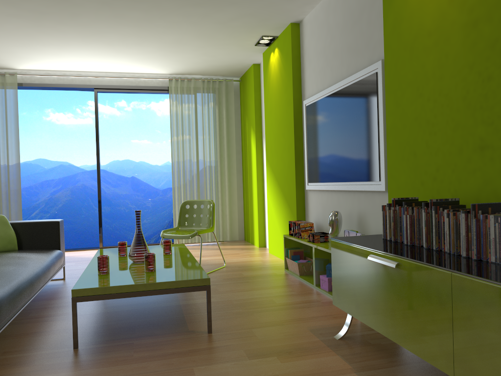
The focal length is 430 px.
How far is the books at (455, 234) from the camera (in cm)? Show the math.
Edges: (457, 205), (457, 255)
Physical size ≈ 23.2 cm
Size in the image = 255 - 205 = 50 px
Distance from the camera = focal length · physical size / size in the image = 430 · 23.2 / 50 = 199.5 cm
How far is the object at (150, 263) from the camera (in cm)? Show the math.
Edges: (149, 252), (150, 272)
Physical size ≈ 13.5 cm
Size in the image = √((150 - 149)² + (272 - 252)²) = 20 px
Distance from the camera = focal length · physical size / size in the image = 430 · 13.5 / 20 = 290.2 cm
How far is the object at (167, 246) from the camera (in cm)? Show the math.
Edges: (167, 239), (167, 254)
Physical size ≈ 13.5 cm
Size in the image = 254 - 239 = 15 px
Distance from the camera = focal length · physical size / size in the image = 430 · 13.5 / 15 = 387.0 cm
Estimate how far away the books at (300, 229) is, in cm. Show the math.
Edges: (289, 229), (314, 229)
Physical size ≈ 25.4 cm
Size in the image = 314 - 289 = 25 px
Distance from the camera = focal length · physical size / size in the image = 430 · 25.4 / 25 = 436.9 cm
